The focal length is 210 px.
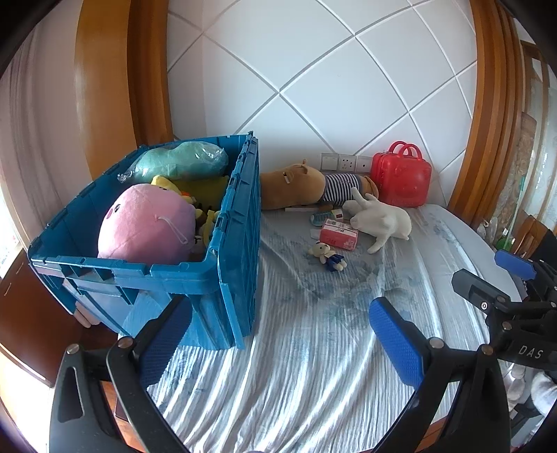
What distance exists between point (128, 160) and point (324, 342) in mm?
714

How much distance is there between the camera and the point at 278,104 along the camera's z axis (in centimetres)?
71.5

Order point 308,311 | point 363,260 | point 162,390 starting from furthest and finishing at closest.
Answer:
point 363,260, point 308,311, point 162,390

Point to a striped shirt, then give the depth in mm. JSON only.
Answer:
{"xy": [341, 188], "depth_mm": 750}

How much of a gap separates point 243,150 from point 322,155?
51.6cm

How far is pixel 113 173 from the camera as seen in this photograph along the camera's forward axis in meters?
0.437

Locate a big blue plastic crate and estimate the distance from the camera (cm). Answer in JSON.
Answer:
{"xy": [230, 244], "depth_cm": 20.7}

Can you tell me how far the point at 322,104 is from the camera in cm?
72.3

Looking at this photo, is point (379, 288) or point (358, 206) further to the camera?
point (358, 206)

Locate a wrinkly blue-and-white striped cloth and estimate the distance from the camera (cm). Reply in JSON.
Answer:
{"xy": [313, 366], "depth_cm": 37.0}

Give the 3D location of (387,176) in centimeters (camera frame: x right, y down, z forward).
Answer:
(44.4, -24.2, 76.4)

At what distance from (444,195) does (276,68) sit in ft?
3.781

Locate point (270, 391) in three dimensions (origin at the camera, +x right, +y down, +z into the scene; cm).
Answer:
(-1.3, 29.2, 33.0)

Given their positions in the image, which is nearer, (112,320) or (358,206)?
(112,320)

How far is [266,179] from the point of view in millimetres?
737

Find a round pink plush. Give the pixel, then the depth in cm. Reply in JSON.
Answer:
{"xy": [146, 223], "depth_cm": 23.0}

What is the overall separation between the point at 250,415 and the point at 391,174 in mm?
893

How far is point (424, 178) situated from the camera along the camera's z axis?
772mm

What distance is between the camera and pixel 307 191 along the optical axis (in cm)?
73.5

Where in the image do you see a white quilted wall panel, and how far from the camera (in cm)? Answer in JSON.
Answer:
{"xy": [313, 87], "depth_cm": 67.8}

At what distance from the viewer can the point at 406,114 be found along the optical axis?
732mm

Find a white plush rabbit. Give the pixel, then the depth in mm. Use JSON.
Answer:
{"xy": [379, 220], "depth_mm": 620}

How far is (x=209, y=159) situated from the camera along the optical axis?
0.448m
